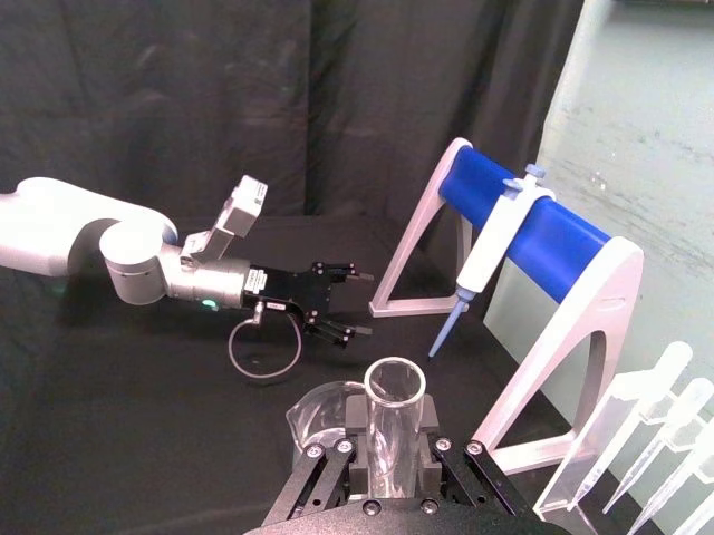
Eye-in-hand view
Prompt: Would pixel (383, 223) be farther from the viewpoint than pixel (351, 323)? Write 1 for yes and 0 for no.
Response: 1

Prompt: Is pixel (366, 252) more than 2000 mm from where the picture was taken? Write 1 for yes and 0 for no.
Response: 0

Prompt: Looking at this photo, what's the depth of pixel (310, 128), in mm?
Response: Estimated at 854 mm.

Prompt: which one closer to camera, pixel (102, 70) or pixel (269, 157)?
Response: It's pixel (102, 70).

